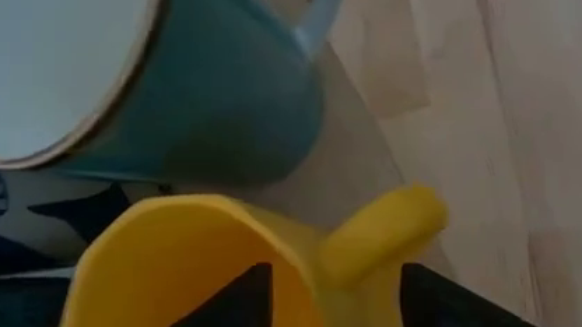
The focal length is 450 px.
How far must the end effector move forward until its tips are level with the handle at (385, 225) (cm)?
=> 1.8 cm forward.
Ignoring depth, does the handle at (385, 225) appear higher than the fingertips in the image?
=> Yes.
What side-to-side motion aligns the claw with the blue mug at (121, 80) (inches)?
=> 2.1 in to the left or so.
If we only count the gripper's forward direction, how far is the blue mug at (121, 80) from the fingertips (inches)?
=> About 0.6 in along the axis.
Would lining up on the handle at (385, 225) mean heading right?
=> yes
